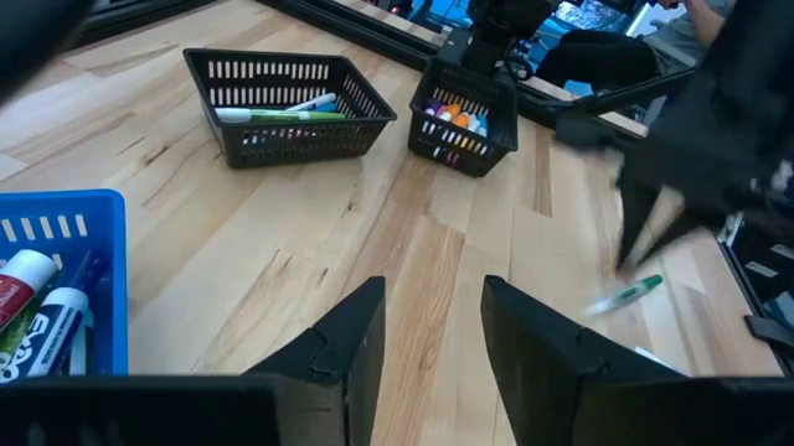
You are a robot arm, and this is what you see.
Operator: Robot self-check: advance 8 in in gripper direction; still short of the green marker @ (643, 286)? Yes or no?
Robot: Yes.
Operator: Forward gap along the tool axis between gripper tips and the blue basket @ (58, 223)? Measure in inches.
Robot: Looking down the gripper's axis, the fingertips are behind the blue basket @ (58, 223) by 3.8 in.
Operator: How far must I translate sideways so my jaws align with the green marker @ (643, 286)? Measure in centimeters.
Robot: The TCP must translate sideways to align with the green marker @ (643, 286), by 22.4 cm right.
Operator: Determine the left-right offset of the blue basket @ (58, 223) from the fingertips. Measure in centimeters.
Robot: The sideways correction needed to align the end effector with the blue basket @ (58, 223) is 18.6 cm left.
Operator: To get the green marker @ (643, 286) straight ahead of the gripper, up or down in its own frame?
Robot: For pointing at the green marker @ (643, 286), the required vertical shift in the gripper's own frame is down.
